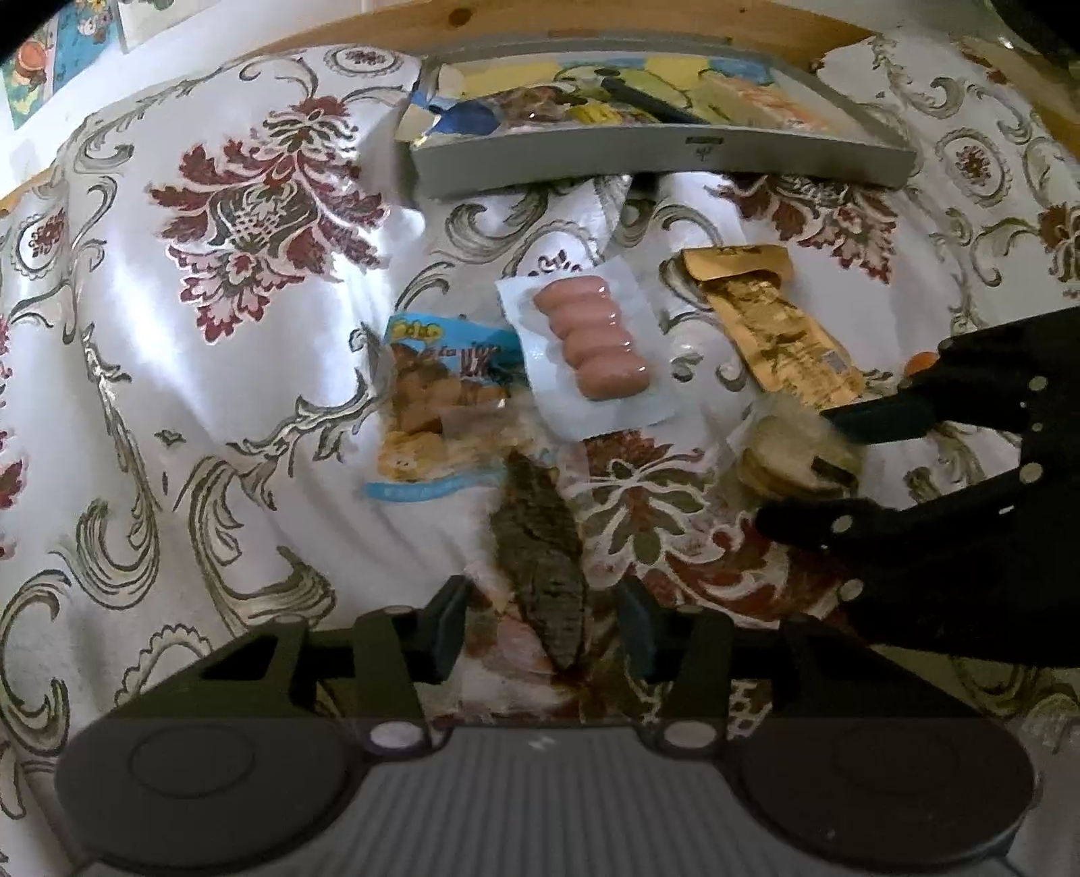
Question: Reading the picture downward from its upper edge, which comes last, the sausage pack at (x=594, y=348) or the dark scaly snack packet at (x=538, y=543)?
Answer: the dark scaly snack packet

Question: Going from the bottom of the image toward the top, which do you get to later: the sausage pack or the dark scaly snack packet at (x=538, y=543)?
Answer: the sausage pack

